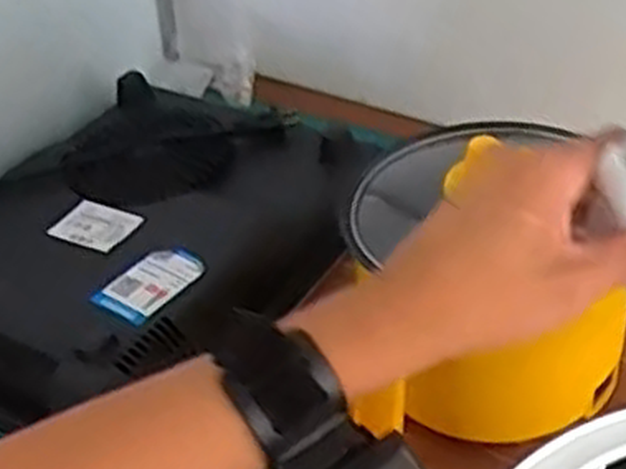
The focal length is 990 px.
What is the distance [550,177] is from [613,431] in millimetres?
99

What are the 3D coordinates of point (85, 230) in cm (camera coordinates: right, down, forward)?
(-15.7, -0.2, 71.4)

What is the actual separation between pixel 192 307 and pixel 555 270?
0.33 meters

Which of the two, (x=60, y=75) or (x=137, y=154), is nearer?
(x=137, y=154)

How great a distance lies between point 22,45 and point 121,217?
0.734 ft

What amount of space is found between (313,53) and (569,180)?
59.5cm

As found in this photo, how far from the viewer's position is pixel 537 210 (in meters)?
0.37

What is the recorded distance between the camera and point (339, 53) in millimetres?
981

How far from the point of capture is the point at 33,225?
2.426ft

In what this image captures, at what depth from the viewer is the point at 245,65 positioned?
2.901 ft

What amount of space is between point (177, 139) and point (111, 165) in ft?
0.17

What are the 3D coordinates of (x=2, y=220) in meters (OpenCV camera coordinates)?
(-0.218, -0.009, 0.733)

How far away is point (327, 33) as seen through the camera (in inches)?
39.45

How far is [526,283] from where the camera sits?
1.202 feet

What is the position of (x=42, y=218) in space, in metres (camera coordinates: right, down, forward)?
(-0.192, -0.010, 0.738)

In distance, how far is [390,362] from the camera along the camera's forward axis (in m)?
0.36

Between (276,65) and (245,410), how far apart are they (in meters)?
0.60

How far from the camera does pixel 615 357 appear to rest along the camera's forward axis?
57.1 cm

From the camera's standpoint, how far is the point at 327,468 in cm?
36.6
